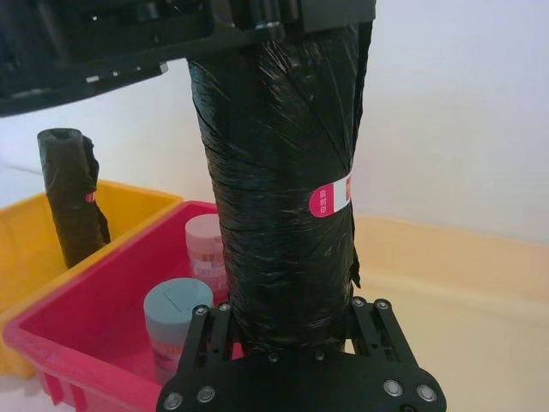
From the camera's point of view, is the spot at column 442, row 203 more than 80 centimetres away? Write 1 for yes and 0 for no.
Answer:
0
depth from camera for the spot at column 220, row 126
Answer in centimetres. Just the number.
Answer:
9.7
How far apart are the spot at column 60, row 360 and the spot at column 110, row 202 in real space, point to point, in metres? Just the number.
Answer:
0.297
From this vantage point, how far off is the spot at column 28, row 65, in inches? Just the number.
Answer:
2.9
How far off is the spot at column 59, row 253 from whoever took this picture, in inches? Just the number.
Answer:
16.8
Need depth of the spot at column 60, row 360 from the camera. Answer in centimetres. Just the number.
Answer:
21.4
